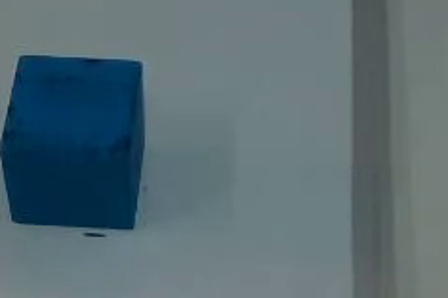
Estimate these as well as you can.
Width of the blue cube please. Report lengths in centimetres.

5.4 centimetres.

